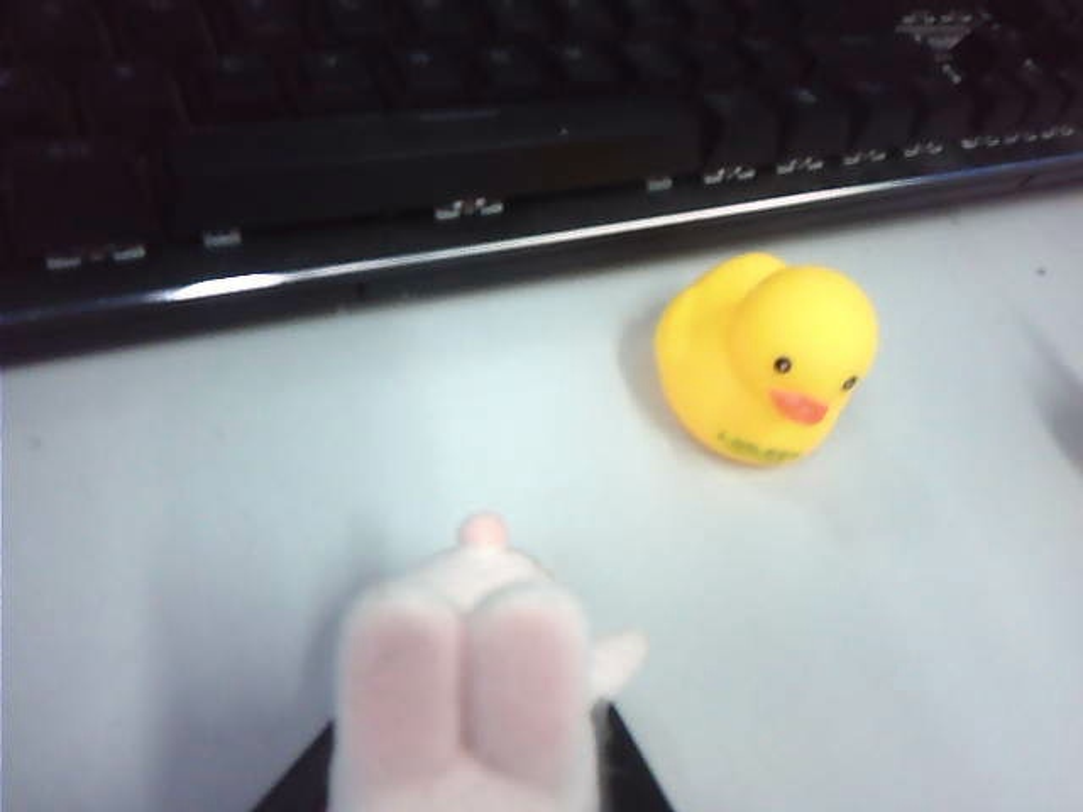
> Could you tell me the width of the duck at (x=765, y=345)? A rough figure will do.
The duck at (x=765, y=345): about 2 inches.
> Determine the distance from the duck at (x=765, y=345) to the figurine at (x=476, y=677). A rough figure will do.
Around 4 inches.
